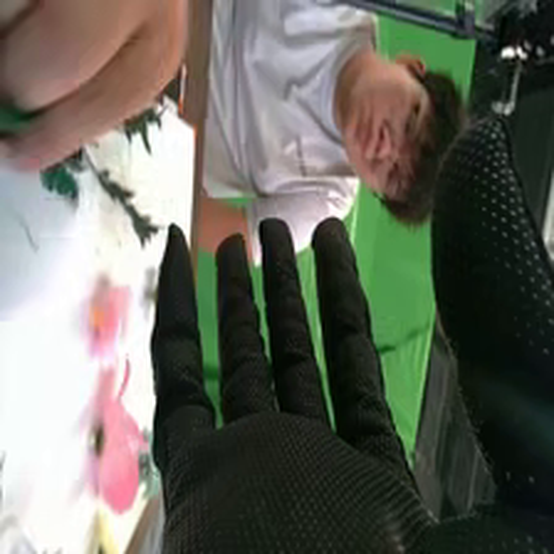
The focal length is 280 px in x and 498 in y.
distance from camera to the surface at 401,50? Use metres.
1.39 m.
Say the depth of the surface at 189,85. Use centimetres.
41 cm.
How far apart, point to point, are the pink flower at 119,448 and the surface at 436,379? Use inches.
128 in.
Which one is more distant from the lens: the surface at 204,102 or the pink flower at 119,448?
The surface at 204,102.
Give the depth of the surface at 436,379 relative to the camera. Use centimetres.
290 cm.
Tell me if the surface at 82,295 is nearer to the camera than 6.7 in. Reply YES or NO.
NO.
